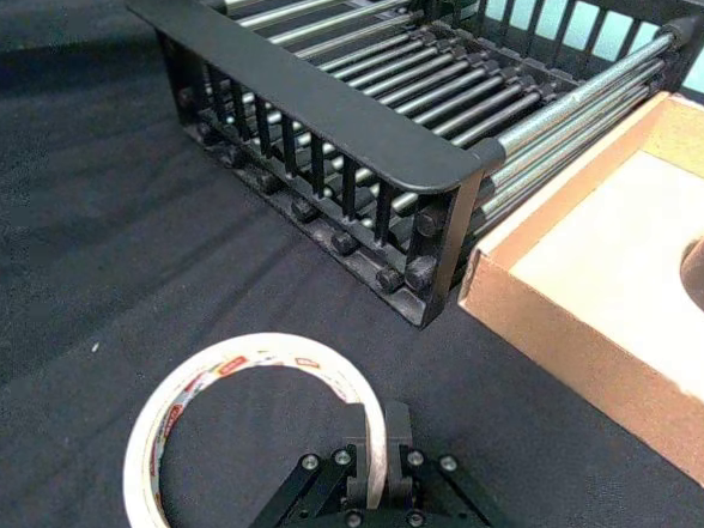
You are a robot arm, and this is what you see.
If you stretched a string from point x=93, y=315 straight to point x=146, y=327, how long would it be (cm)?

2.7

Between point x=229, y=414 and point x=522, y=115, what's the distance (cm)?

27.8

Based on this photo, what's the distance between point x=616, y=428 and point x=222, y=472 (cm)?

15.3

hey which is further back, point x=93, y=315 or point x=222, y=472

point x=93, y=315

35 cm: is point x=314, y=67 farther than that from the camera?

no

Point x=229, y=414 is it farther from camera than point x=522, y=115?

no

